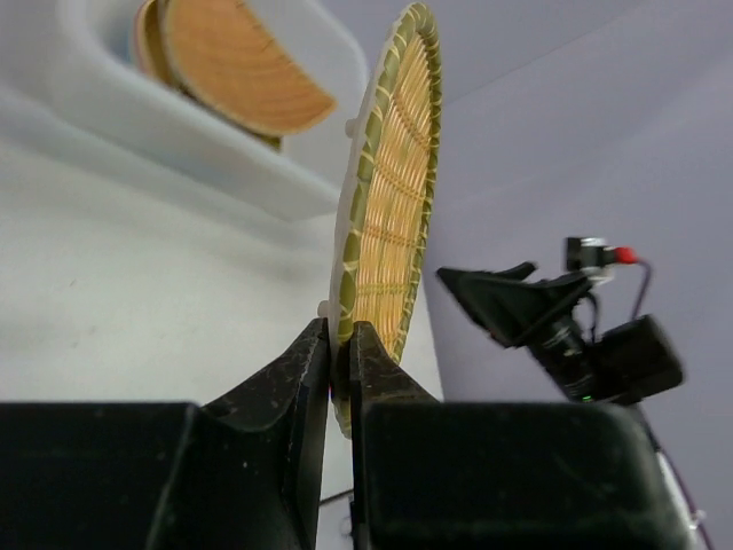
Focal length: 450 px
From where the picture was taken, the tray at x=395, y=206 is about 18.8cm away.
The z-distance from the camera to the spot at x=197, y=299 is 50.6cm.
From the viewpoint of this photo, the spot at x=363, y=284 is 17.9cm away.
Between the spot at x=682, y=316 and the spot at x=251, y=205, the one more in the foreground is the spot at x=251, y=205.
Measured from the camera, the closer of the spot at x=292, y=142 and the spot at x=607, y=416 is the spot at x=607, y=416.
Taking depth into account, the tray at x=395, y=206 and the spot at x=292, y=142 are 55.1cm apart.
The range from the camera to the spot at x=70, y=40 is 32.4cm.
